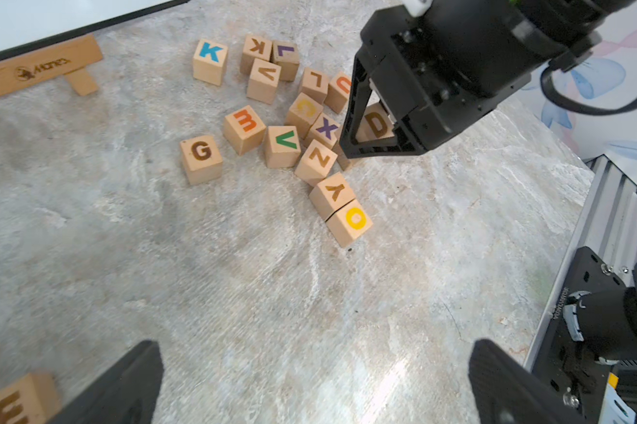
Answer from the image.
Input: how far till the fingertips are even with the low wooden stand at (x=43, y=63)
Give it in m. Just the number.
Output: 0.195
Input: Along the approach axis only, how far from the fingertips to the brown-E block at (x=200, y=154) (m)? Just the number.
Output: 0.201
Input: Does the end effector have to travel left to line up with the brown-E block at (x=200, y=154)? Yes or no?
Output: Yes.
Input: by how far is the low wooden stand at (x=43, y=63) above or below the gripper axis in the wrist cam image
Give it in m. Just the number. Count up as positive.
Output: +0.042
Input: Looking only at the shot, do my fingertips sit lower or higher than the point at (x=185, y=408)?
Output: Higher.
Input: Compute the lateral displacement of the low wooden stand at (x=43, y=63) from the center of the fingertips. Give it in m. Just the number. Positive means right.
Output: -0.212
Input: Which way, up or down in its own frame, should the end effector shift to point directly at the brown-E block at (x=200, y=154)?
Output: down
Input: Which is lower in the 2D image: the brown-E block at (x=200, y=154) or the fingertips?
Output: The fingertips.
